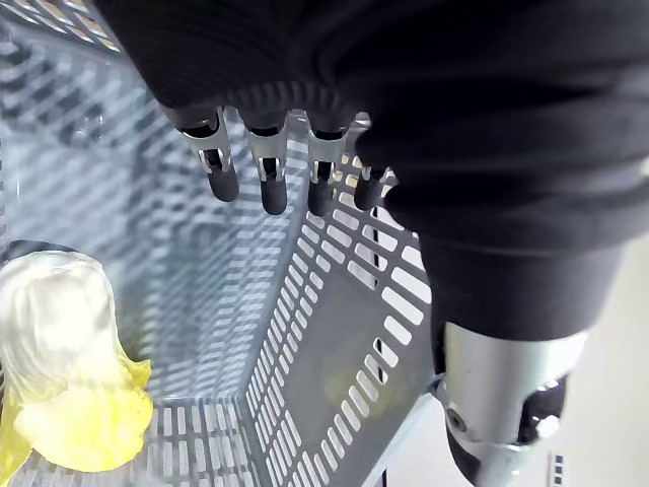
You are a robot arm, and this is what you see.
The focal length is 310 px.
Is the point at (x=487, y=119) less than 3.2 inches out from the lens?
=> Yep.
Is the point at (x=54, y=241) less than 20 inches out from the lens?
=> Yep.
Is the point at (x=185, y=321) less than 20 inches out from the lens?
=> Yep.
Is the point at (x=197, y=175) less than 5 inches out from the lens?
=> Nope.
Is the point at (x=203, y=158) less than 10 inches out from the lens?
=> Yep.
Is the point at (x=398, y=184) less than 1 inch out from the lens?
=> Nope.
